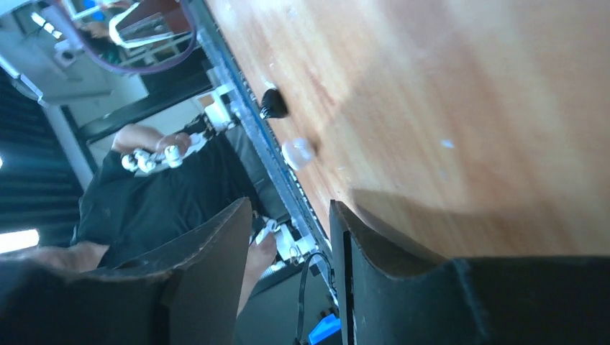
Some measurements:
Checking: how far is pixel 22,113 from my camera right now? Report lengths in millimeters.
Roughly 2148 millimeters from the viewpoint.
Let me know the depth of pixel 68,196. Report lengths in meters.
Pixel 68,196 sits about 2.286 meters away.
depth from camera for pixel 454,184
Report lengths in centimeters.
Depth: 6.3 centimeters.
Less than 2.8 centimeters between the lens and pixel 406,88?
No
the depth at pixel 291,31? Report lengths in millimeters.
It's about 111 millimeters away.
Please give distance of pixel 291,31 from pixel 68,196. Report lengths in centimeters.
That's roughly 279.7 centimeters.
